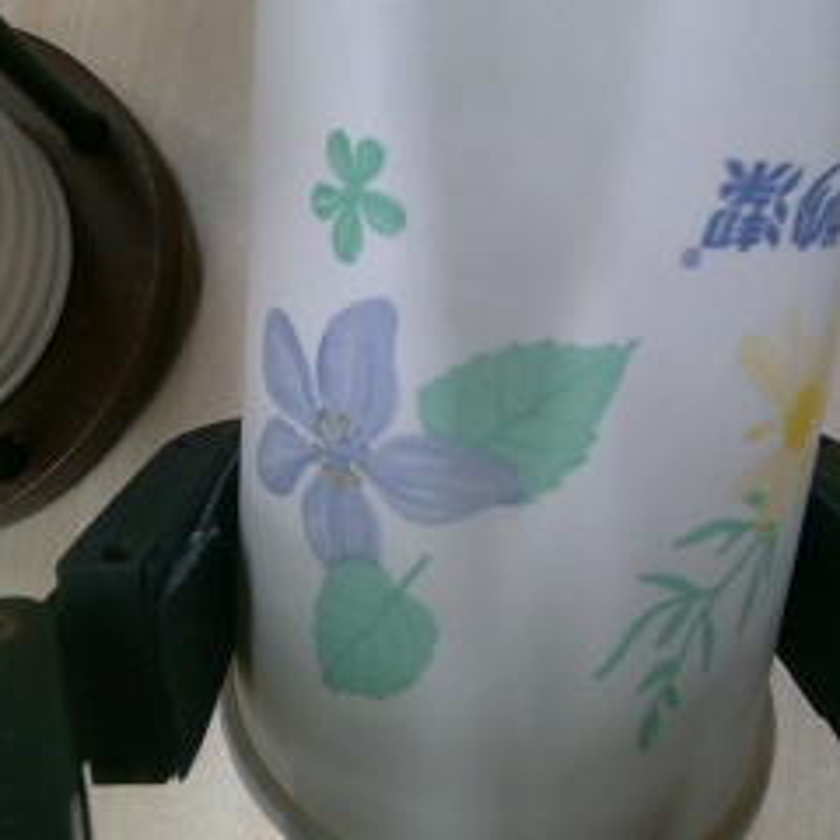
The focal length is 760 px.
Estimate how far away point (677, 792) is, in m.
0.064
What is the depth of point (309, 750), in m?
0.065
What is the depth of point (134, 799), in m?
0.141
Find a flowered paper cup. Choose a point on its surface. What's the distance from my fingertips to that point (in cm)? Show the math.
Where the fingertips would meet: at (485, 470), depth ≈ 11.4 cm
Flowered paper cup: at (561, 176), depth ≈ 4.5 cm
Ahead = object depth − fingertip depth = 4.5 − 11.4 = -6.9 cm
Right of the fingertips ≈ -0.1 cm
Down from the fingertips ≈ -2.2 cm
Total distance = √(ahead² + right² + down²) = √((-6.9)² + (-0.1)² + (-2.2)²) = 7.2 cm
